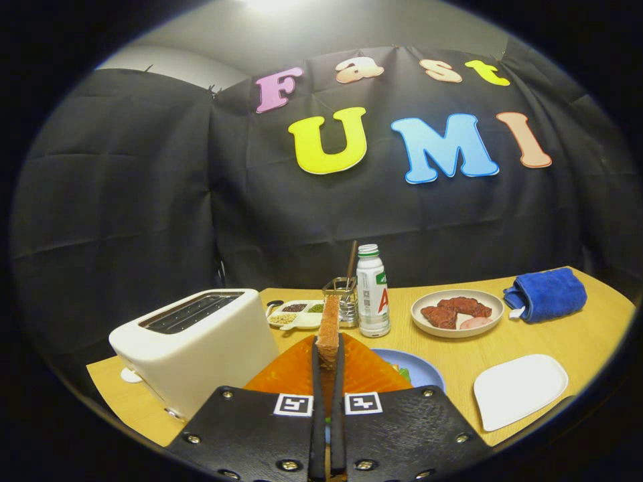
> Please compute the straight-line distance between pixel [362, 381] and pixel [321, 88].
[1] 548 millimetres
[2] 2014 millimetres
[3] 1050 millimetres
3
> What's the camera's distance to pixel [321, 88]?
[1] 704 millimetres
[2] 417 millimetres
1
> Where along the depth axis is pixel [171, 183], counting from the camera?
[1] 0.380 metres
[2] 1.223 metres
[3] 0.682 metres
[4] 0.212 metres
3
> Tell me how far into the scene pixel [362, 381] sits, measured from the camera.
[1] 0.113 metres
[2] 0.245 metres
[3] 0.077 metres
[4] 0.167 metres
3
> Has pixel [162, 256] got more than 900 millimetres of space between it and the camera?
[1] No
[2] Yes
1
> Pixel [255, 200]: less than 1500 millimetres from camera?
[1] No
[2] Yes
2
